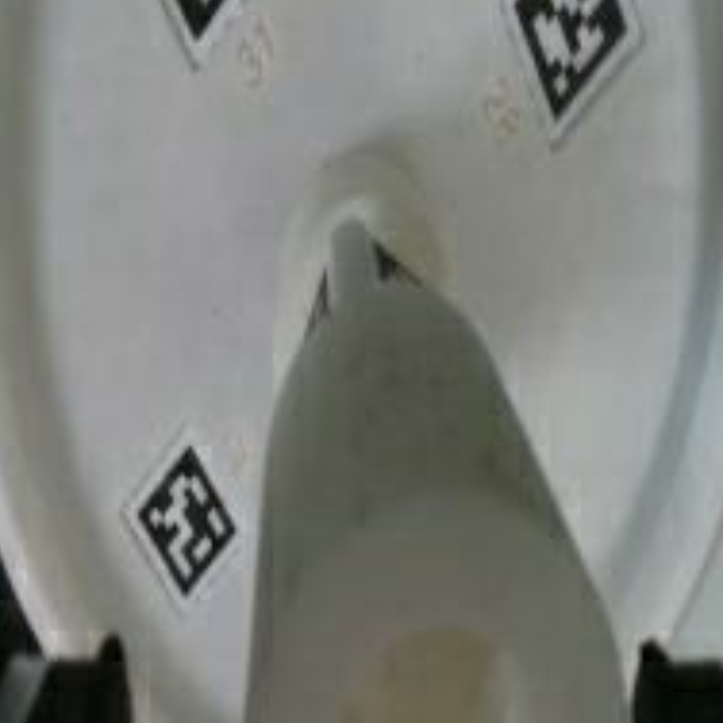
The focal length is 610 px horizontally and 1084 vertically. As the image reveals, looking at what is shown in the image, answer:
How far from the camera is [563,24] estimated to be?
0.143 m

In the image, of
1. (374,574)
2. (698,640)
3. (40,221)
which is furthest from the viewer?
(698,640)

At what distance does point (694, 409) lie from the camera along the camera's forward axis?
0.542ft

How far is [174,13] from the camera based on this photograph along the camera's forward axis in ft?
0.459

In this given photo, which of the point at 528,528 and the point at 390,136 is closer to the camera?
the point at 528,528

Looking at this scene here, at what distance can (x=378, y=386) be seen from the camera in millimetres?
76

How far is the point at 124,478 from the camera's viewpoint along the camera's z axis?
0.165 m

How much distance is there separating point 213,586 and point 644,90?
13.4 cm

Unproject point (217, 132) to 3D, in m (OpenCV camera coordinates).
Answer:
(-0.035, -0.031, 0.147)

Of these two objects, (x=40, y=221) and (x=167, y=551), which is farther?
(x=167, y=551)

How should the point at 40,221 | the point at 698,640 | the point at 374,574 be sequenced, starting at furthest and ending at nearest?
the point at 698,640, the point at 40,221, the point at 374,574

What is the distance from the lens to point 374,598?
0.062 m

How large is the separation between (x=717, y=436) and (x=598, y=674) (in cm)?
11.5

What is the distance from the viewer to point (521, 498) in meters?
0.064

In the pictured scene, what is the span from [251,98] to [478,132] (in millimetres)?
55

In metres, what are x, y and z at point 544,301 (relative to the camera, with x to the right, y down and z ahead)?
(0.047, -0.009, 0.159)

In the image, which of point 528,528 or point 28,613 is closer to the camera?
point 528,528

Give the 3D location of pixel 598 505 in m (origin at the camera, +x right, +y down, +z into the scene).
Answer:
(0.066, 0.023, 0.173)

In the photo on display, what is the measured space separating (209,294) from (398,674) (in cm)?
9.1

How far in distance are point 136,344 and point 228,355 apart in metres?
0.024

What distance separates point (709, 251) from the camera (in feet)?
0.513

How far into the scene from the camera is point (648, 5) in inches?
5.61
